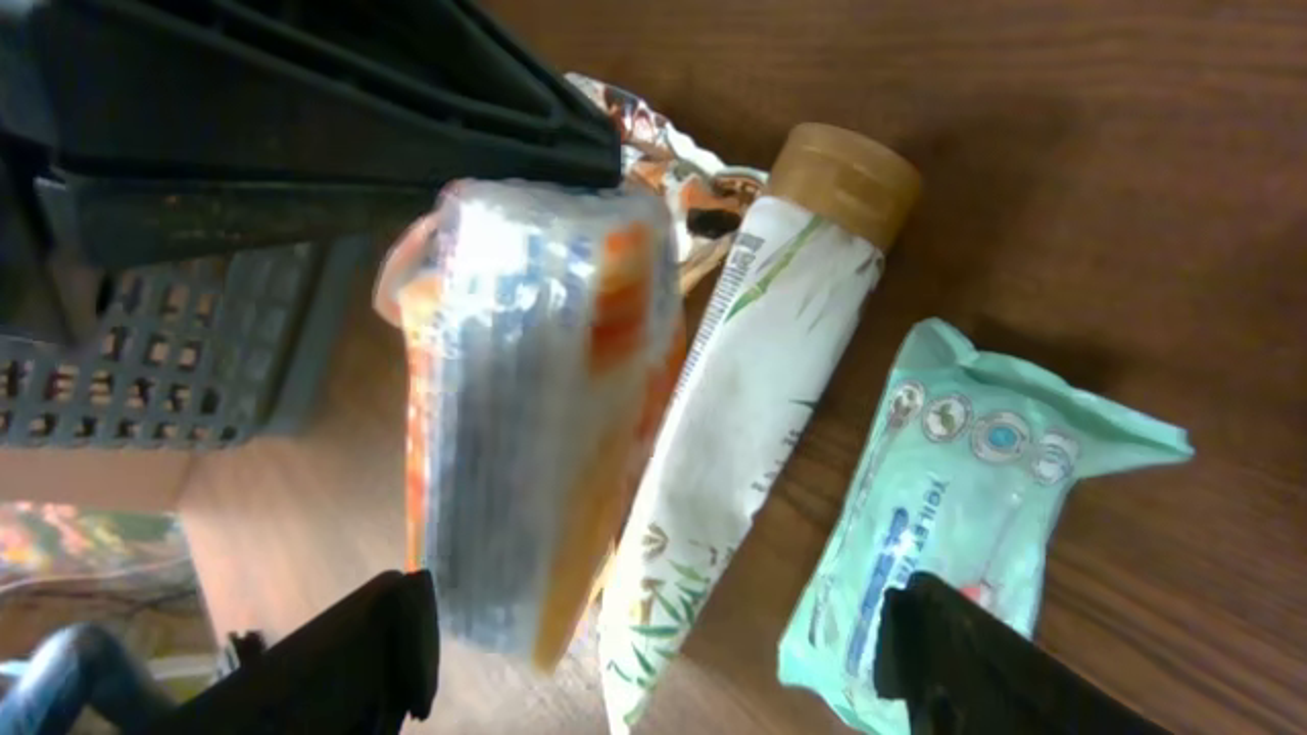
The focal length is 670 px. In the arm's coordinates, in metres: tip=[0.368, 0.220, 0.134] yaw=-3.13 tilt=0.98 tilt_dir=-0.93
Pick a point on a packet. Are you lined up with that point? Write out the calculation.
Packet: pixel (536, 411)
Spot straight below the gripper: (966, 595)
Gap right in the image ≈ -0.001 m
Gap up in the image ≈ 0.025 m
Image right, in the arm's axes = (cos(yaw), sin(yaw)) = (cos(-3.13), sin(-3.13)) = (-1.000, -0.012)
Image up, in the arm's axes = (-sin(yaw), cos(yaw)) = (0.012, -1.000)
Move = gap right * image right + gap up * image up = -0.001 * (-1.000, -0.012) + 0.025 * (0.012, -1.000) = (0.001, -0.025) m
Goal = tip + move = (0.368, 0.220) + (0.001, -0.025) = (0.369, 0.195) m
Length of the move = sqrt(0.001^2 + (-0.025)^2) = 0.025 m
Lined up (within 0.02 m)? 0.025 >= 0.02, so no
